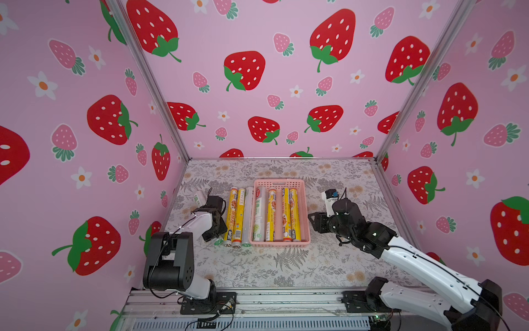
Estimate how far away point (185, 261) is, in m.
0.45
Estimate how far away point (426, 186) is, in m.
0.89
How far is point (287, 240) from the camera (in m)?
0.88
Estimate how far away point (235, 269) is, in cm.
83.3
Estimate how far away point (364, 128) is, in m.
1.11
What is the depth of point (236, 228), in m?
0.92
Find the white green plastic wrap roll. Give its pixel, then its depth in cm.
(261, 204), 98.1 cm
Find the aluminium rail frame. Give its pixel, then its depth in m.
(143, 310), 0.740 m
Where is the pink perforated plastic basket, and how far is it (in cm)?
(301, 184), 103.1 cm
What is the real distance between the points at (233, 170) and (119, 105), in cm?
59.9
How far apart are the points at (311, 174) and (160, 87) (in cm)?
87.5
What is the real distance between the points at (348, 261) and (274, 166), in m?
0.63
